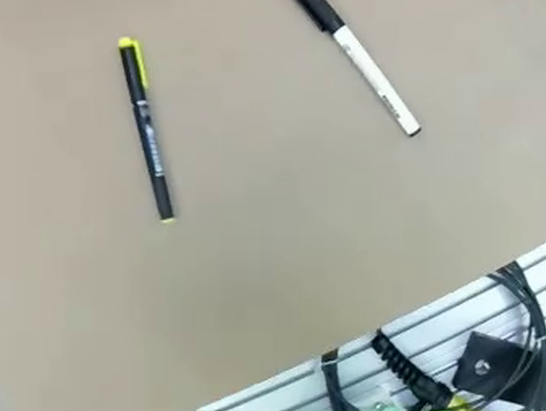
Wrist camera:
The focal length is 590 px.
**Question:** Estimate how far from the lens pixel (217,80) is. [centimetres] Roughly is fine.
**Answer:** 40 cm.

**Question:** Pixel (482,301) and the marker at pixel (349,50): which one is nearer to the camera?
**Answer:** The marker at pixel (349,50).

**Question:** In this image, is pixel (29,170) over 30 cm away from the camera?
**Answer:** Yes.

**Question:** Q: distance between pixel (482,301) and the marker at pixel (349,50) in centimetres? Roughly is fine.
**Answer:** 31 cm.

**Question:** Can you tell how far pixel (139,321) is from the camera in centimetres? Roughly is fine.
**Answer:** 43 cm.

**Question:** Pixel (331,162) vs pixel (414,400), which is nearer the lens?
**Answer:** Pixel (331,162).

